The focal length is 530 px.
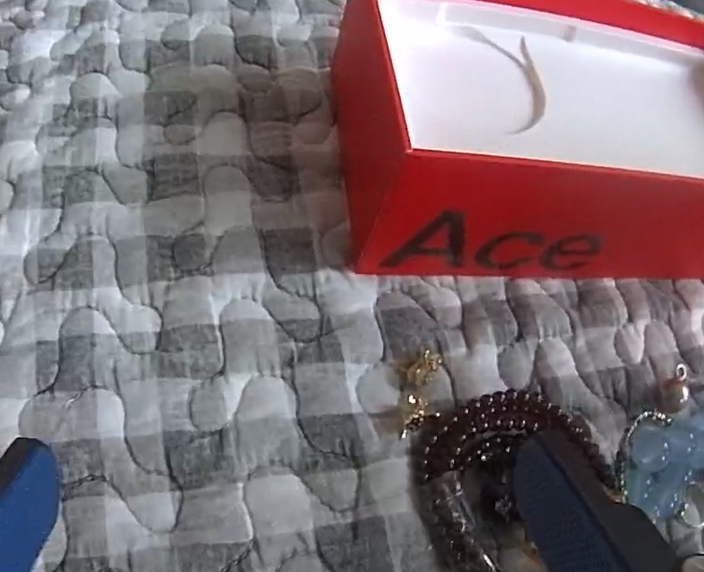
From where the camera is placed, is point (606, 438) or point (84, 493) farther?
point (606, 438)

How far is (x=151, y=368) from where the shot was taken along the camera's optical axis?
0.17 metres

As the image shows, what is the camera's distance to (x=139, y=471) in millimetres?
151

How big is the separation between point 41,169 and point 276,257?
8.3 centimetres

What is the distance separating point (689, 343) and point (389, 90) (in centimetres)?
14.5

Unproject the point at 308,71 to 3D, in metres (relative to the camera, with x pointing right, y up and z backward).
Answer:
(-0.016, 0.083, -0.237)

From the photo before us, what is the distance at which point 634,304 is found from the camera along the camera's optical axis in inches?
8.49

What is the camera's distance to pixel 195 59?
0.23 metres

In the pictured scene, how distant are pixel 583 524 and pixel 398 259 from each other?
0.12 meters

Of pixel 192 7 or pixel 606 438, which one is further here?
pixel 192 7

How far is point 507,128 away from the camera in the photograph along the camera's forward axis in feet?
0.64

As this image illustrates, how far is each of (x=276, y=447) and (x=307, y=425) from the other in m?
0.01

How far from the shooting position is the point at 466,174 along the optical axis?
0.516ft

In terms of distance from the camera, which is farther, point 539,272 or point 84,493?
point 539,272

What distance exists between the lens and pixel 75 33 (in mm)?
223

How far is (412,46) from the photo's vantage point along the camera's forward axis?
0.669ft

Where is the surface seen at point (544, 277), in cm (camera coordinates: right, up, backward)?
(6.6, 0.2, -21.2)
